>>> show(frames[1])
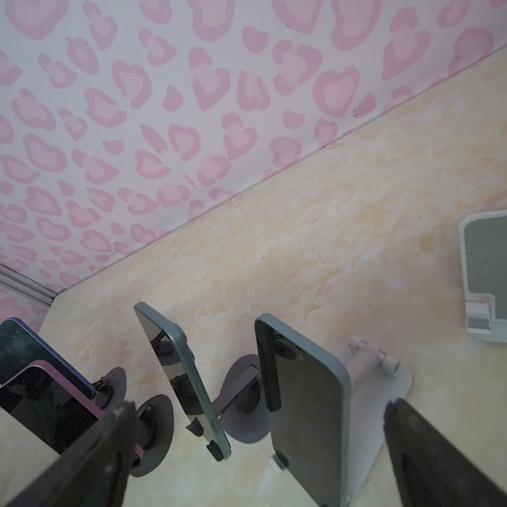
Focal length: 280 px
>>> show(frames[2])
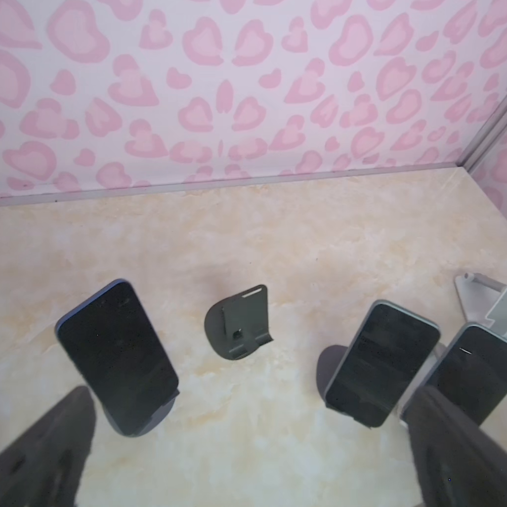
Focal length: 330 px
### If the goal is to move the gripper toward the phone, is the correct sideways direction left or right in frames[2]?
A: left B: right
B

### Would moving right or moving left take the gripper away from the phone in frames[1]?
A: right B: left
A

